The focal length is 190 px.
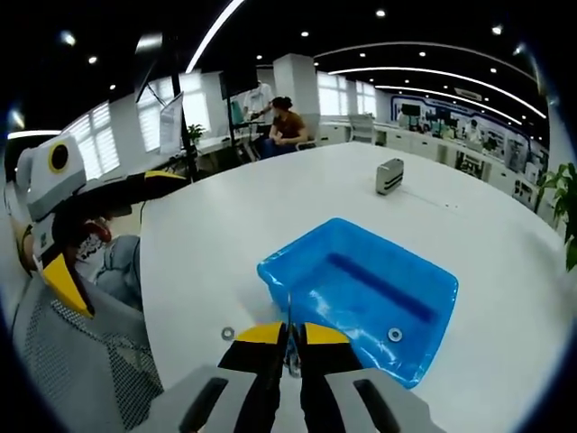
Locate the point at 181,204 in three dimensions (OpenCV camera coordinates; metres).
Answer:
(-0.300, -0.072, 0.458)

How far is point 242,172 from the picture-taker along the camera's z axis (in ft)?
2.067

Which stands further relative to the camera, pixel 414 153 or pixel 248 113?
pixel 248 113

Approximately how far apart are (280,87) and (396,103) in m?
4.902

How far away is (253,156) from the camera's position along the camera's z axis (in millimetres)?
2074

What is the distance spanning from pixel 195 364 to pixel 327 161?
0.694 meters

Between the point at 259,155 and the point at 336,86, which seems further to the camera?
the point at 336,86

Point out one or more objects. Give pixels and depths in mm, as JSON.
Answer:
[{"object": "blue container", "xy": [361, 271], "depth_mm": 219}, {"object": "table", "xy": [225, 216], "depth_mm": 372}]

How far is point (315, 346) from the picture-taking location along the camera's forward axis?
7.7 centimetres

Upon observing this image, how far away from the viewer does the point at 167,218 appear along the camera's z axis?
1.310ft

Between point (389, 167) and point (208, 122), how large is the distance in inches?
168.14

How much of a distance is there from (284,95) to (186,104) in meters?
2.092

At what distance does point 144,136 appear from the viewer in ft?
8.805

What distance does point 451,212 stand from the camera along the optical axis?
32.3 cm

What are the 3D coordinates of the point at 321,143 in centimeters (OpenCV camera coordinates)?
(55.5, -160.1, 324.0)

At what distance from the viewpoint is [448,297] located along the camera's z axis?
4.92 inches

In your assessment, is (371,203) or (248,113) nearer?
(371,203)

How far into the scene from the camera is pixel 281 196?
0.428 m
